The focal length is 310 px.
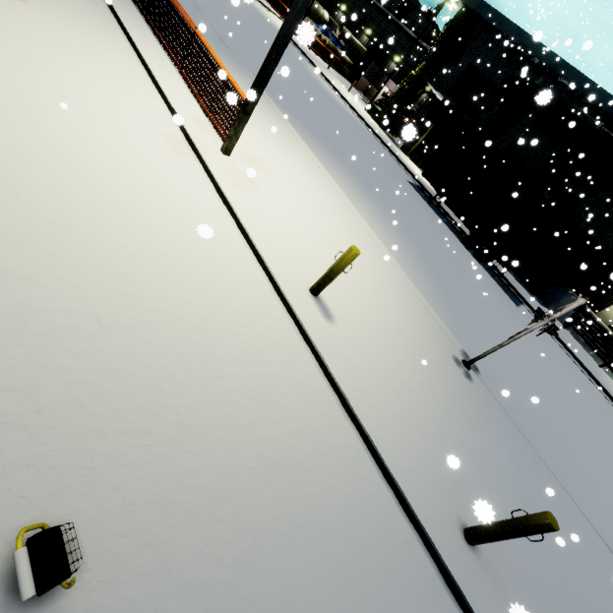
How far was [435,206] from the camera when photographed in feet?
73.9

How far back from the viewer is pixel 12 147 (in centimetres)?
393

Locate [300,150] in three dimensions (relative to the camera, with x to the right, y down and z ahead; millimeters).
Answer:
(-193, -5252, 10495)

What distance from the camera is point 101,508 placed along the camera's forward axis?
2.46m

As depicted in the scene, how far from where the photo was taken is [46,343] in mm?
2888

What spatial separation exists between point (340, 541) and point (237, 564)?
1.23 metres

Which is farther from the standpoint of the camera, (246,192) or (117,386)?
(246,192)

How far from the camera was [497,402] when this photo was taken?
778 centimetres

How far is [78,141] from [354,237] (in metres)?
6.22

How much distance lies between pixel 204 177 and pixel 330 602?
6.60 meters

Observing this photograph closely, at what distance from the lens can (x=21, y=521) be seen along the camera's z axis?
2184 millimetres

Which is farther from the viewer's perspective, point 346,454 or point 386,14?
point 386,14

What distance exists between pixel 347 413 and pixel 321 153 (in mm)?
11373

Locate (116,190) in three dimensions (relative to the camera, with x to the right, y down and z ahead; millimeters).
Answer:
(-2742, -1682, 4546)

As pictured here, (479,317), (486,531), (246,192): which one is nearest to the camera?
(486,531)

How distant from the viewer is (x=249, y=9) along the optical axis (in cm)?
2619

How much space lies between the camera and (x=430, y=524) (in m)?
4.13

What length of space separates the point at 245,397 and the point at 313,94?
21811 millimetres

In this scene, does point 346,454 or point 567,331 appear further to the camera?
point 567,331

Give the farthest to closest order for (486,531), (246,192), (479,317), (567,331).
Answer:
(567,331)
(479,317)
(246,192)
(486,531)

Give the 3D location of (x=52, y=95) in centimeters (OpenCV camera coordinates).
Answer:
(-399, -332, 494)

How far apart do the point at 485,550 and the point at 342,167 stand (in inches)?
516

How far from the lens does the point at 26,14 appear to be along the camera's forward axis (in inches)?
231
